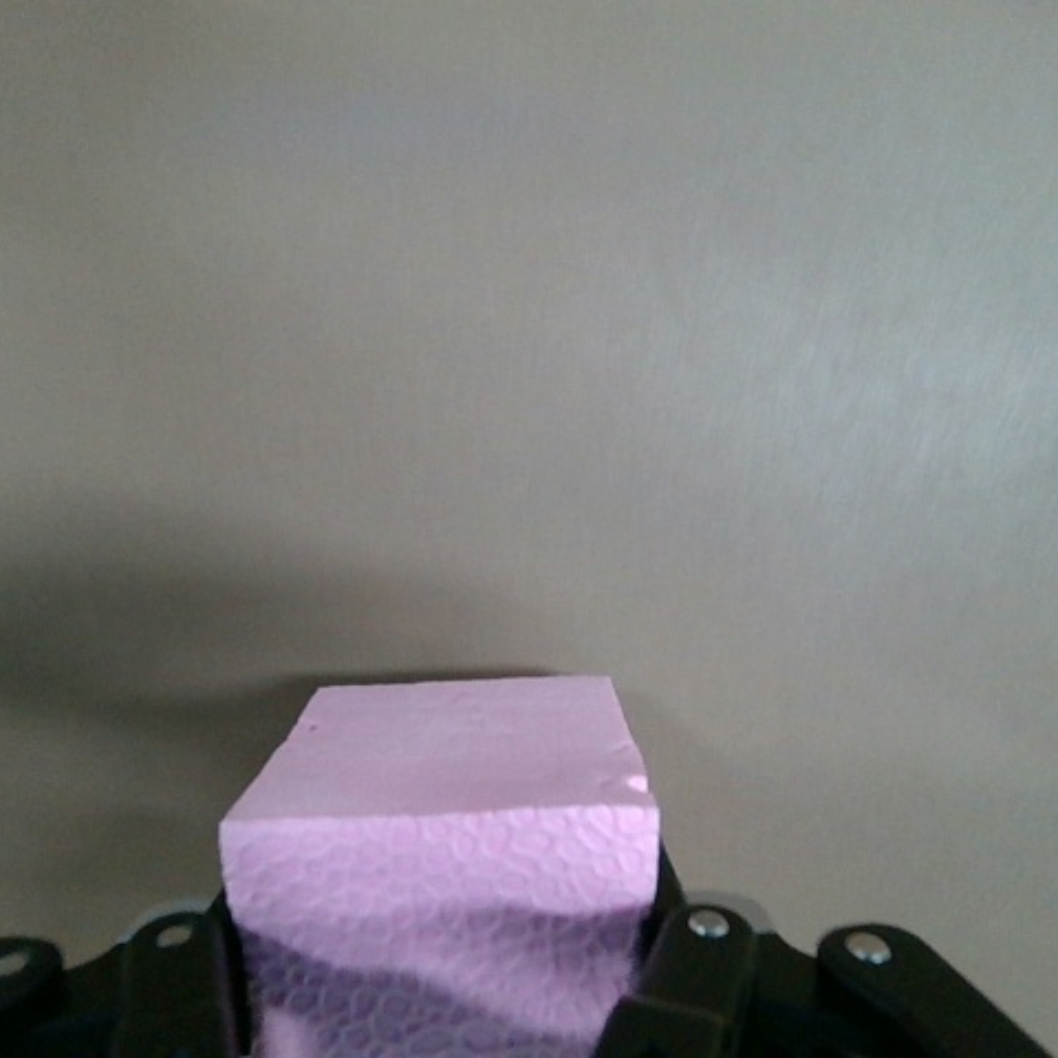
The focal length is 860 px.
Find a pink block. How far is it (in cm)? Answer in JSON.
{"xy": [439, 854], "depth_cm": 11.0}
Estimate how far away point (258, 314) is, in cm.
19.0
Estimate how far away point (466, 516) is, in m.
0.192
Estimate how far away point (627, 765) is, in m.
0.124
